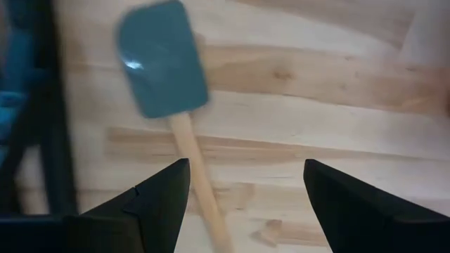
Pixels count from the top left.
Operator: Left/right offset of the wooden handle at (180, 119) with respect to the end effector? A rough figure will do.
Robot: For the wooden handle at (180, 119): 2 inches to the left.
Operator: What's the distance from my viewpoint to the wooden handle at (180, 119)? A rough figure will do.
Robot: The depth is 8 inches.
